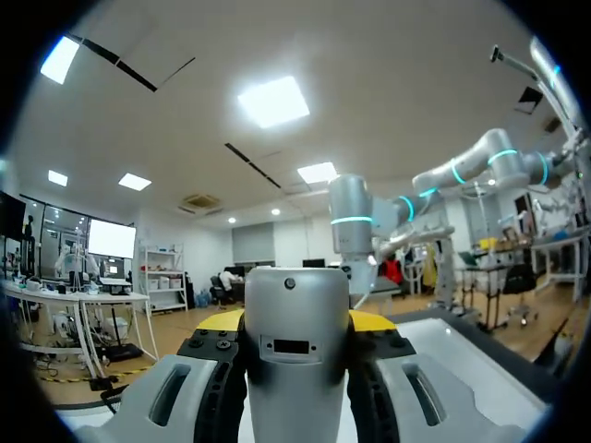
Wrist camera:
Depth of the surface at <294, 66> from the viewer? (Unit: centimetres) Approximately 134.1 centimetres.
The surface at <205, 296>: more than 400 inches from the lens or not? no
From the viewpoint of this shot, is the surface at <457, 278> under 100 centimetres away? no
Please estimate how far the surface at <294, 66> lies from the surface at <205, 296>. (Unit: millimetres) Approximately 5348 millimetres.
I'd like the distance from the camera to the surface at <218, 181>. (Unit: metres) Depth: 3.314 metres.
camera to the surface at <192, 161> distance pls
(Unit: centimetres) Its depth is about 255.3 centimetres.
